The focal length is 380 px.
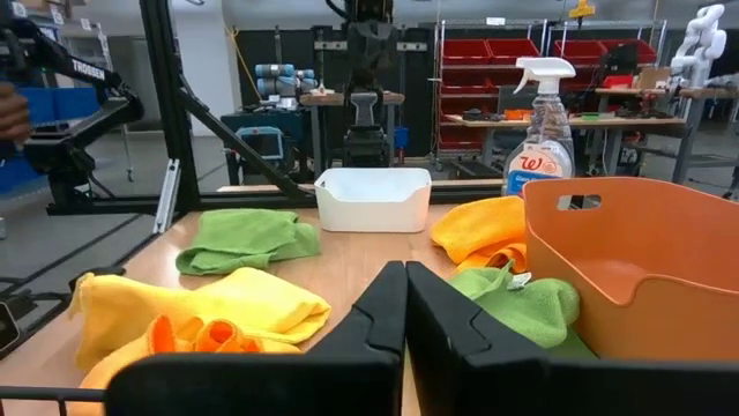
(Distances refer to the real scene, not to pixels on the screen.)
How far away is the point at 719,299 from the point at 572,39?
4533mm

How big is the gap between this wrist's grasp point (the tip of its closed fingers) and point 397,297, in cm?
2.9

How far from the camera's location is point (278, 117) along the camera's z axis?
2509 millimetres

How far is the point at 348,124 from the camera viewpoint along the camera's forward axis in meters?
0.729

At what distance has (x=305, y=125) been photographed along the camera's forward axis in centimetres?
257.4

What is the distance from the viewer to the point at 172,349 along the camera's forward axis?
0.235 metres

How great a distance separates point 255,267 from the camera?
497 millimetres

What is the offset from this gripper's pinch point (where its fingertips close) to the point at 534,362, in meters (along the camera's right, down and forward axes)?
(0.007, -0.002, -0.069)

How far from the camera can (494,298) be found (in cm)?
33.5

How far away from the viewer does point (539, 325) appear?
1.008 feet

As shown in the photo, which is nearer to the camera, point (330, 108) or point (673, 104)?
point (330, 108)

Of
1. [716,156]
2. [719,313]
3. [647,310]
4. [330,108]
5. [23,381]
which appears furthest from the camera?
[716,156]

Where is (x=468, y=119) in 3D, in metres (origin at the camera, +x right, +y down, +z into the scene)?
(0.789, -0.733, 3.060)

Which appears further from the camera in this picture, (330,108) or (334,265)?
(330,108)

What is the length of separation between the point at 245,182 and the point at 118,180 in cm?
174.4

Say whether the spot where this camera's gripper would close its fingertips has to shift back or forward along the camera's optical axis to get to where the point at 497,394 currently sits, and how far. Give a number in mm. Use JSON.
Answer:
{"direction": "back", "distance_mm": 61}

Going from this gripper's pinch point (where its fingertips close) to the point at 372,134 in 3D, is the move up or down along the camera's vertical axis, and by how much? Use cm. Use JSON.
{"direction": "up", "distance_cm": 16.0}

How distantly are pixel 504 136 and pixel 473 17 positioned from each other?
144.8cm

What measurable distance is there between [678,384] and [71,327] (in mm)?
510

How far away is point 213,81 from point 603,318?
471.4 cm

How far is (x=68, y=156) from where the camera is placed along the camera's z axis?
69.8 cm

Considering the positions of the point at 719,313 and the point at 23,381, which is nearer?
the point at 719,313

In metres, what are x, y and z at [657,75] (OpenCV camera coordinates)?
(2.436, -1.139, 3.166)

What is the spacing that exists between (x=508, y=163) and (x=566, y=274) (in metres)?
0.350

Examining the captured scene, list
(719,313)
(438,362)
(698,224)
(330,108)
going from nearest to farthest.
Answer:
(438,362) → (719,313) → (698,224) → (330,108)

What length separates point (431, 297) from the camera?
8.1 centimetres

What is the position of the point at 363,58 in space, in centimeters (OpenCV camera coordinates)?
(-1.2, -21.4, 53.2)
